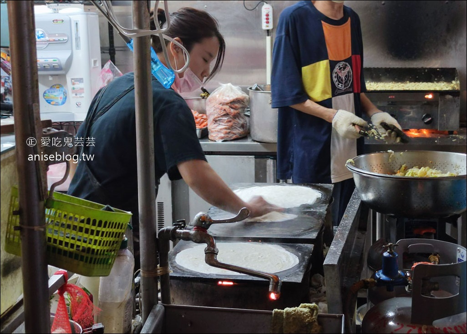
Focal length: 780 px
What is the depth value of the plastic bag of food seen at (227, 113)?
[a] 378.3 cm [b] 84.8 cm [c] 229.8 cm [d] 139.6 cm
[a] 378.3 cm
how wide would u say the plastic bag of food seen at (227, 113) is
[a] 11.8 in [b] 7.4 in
[b] 7.4 in
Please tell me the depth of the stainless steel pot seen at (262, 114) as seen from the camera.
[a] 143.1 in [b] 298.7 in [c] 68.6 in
[a] 143.1 in
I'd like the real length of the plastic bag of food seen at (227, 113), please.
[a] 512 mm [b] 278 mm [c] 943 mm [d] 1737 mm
[b] 278 mm
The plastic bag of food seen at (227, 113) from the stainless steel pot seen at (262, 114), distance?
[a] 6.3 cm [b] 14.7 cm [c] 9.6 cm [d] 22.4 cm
[d] 22.4 cm
